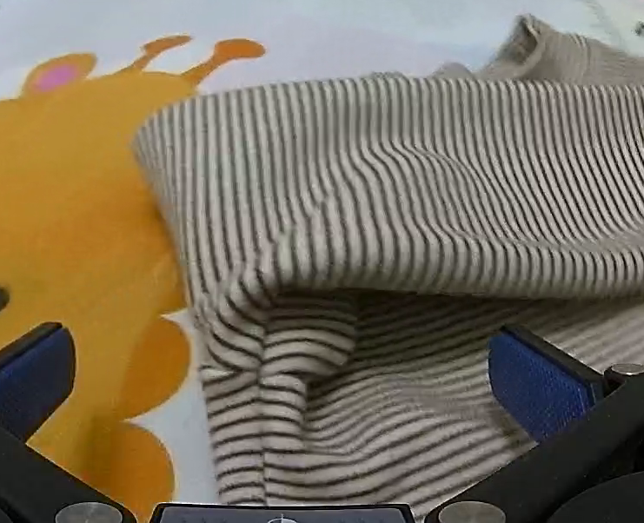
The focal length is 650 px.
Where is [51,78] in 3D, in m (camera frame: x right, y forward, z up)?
(-0.142, 0.309, 0.093)

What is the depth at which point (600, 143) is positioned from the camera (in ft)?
0.629

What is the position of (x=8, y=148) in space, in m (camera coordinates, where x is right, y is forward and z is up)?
(-0.135, 0.253, 0.046)

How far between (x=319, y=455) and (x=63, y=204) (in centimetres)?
14.3

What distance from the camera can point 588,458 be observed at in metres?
0.074

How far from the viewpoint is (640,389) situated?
0.286 feet

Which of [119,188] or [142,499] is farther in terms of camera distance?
[119,188]

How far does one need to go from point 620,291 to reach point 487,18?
0.824 ft

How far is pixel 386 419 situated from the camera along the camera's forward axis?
0.154 metres

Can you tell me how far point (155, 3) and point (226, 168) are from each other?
28.2 cm

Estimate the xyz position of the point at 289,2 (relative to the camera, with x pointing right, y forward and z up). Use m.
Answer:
(-0.019, 0.378, 0.160)

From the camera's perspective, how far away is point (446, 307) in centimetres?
17.5

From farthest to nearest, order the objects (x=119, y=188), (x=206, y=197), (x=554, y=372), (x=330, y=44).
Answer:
(x=330, y=44), (x=119, y=188), (x=206, y=197), (x=554, y=372)

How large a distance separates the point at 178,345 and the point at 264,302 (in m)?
0.043

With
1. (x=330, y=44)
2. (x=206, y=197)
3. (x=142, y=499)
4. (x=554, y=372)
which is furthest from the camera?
(x=330, y=44)

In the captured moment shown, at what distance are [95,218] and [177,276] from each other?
4.6 cm

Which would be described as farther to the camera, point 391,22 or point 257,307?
point 391,22

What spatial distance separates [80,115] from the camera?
26.9 cm

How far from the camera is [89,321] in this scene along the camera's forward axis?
190 millimetres

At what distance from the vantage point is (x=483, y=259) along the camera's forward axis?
154 millimetres

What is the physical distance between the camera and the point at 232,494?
0.461ft

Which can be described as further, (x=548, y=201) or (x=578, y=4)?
(x=578, y=4)

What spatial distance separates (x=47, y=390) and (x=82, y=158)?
156mm
